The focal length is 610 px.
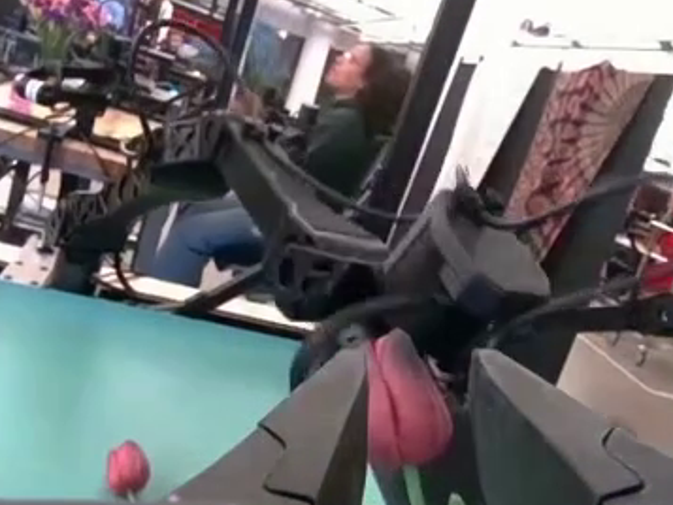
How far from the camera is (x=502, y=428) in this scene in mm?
86

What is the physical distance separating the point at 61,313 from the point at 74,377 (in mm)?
142

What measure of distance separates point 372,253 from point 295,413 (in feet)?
0.949

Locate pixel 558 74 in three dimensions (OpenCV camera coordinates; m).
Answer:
(1.199, -0.956, 3.246)

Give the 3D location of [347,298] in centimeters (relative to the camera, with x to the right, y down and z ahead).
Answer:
(0.7, 2.6, 34.5)

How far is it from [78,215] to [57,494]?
1.187ft

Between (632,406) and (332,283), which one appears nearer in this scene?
(332,283)

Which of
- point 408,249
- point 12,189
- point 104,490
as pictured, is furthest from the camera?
point 12,189

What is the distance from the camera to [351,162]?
2.127 metres

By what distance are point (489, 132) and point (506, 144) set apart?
24.2cm

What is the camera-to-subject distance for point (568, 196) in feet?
9.318

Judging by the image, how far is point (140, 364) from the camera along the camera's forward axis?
0.706 meters

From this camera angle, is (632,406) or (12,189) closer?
(12,189)

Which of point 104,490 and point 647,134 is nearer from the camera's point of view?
point 104,490

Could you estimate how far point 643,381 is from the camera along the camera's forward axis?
3943 millimetres

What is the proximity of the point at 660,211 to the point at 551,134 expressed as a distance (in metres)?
2.110

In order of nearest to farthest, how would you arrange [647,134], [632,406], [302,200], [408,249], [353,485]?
[353,485], [408,249], [302,200], [647,134], [632,406]

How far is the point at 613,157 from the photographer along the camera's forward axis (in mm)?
2609

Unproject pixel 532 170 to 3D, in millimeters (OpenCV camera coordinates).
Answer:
(1045, -434, 3207)

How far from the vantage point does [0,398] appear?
0.578 m

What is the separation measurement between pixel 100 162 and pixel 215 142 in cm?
133.9

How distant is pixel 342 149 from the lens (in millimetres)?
2108

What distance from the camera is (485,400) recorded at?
94mm
